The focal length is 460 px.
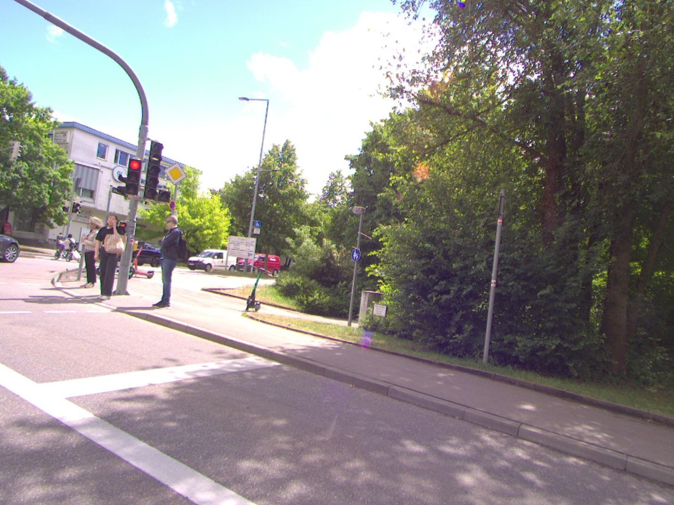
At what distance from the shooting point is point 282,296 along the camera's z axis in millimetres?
20619

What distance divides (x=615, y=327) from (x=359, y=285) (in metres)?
14.9

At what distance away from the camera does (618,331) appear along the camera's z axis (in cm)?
859

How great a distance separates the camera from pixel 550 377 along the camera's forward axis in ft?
26.1

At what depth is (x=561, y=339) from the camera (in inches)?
298

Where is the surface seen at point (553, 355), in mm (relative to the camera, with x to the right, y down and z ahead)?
(3967, 1818, 8008)

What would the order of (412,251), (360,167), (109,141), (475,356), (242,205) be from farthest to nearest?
(109,141)
(242,205)
(360,167)
(412,251)
(475,356)

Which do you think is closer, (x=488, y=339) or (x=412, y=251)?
(x=488, y=339)

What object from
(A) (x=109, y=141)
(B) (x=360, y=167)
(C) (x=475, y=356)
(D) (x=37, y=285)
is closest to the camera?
(C) (x=475, y=356)

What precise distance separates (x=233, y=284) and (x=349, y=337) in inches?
471

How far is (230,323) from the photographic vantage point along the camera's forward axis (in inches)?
356

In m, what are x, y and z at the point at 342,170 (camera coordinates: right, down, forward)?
(0.50, -6.45, 37.61)

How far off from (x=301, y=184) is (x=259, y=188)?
102 inches

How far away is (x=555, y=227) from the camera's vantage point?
362 inches

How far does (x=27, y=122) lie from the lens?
34.5m

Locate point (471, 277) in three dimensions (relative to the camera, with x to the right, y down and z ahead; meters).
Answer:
(2.56, 0.44, 8.43)

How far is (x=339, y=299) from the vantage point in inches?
838

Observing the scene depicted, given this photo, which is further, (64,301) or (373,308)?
(373,308)

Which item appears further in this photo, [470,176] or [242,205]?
[242,205]

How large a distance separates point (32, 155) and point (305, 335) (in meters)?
33.4

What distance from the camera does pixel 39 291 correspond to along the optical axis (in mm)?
10694

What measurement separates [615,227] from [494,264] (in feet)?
8.28

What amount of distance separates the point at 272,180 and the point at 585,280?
892 inches
